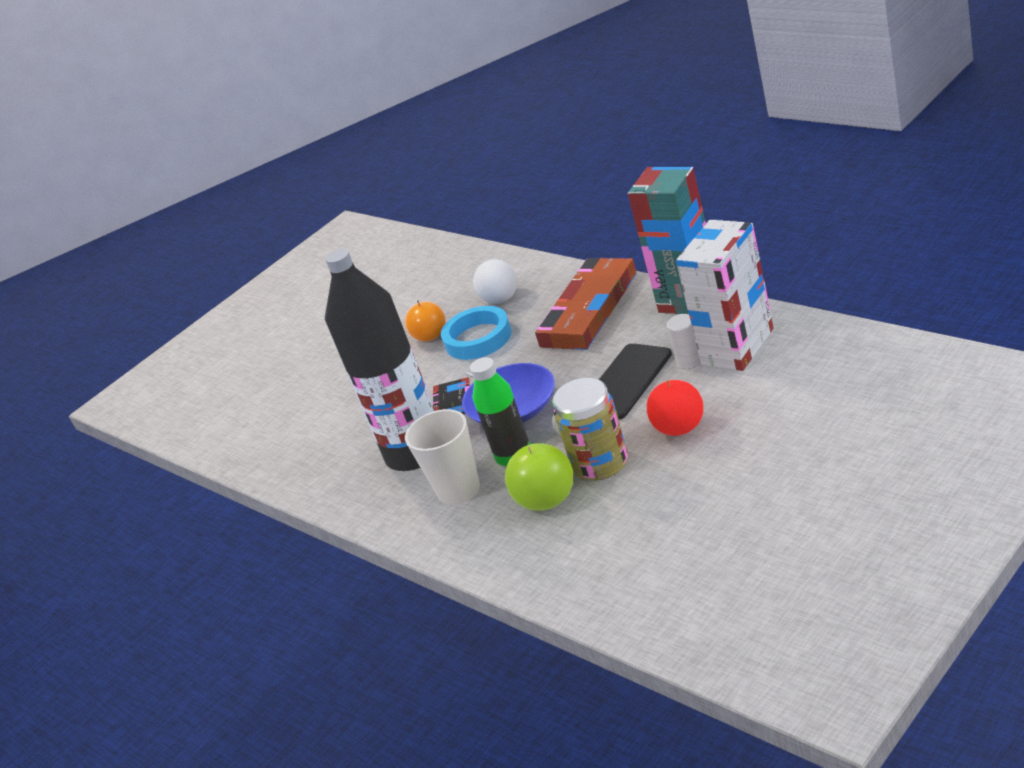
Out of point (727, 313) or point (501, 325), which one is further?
point (501, 325)

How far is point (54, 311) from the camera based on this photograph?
4007mm

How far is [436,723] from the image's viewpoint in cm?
234.4

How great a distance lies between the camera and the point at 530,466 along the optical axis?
166.0 centimetres

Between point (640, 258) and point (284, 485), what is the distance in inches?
65.06

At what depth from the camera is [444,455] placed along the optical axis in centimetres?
170.1

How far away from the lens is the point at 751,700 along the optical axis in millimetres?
1384

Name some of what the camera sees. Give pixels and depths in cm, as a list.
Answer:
- bottle (497, 411): 174.2 cm

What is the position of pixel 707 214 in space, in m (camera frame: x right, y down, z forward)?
(0.481, -0.417, 3.442)

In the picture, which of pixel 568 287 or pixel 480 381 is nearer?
pixel 480 381

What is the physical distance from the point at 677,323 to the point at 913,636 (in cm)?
57.8

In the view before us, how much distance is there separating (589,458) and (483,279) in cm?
47.7

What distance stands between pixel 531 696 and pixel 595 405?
2.760ft

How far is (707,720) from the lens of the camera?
219.4 centimetres

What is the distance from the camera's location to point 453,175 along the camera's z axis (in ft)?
13.148

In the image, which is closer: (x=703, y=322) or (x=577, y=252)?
(x=703, y=322)

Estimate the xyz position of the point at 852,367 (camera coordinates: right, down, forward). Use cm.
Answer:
(42.8, -2.1, 176.2)

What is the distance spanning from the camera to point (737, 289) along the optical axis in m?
1.772
